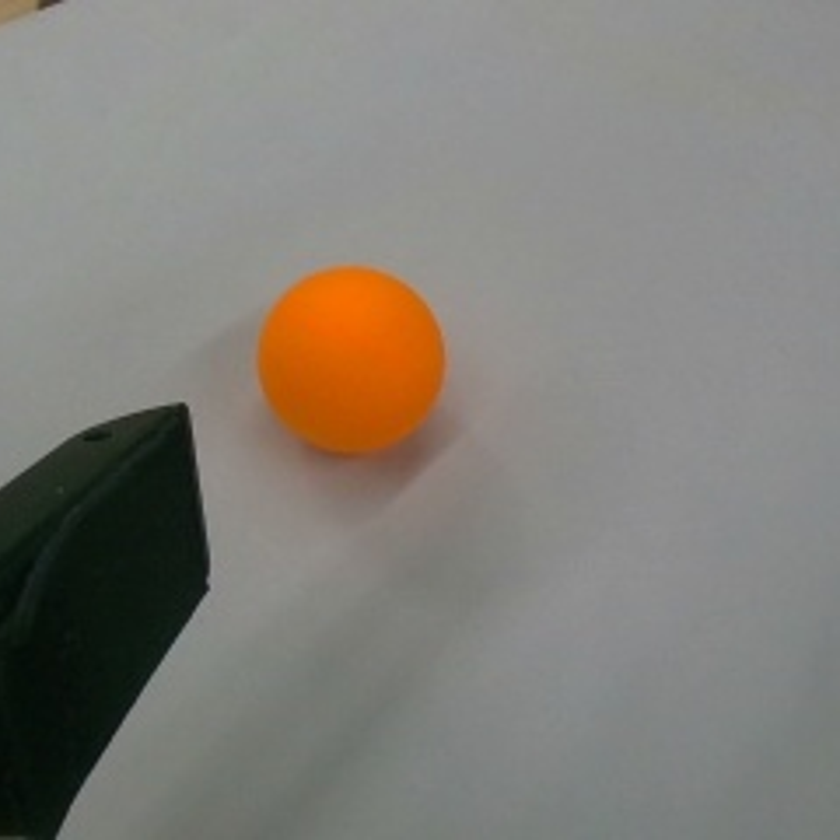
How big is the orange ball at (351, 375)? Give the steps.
Actual size ≈ 3.9 cm
Edge pixels: (351, 267), (351, 453)
Size in pixels = 453 − 267 = 186 px
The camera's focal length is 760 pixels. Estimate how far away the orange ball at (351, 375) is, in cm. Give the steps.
Distance = focal length × actual size / size in pixels = 760 × 3.9 / 186 = 15.9 cm
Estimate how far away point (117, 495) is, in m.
0.075
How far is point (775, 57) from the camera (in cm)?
30.0
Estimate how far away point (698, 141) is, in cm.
26.5
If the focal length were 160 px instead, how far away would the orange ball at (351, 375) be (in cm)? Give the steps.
Distance = focal length × actual size / size in pixels = 160 × 3.9 / 186 = 3.4 cm
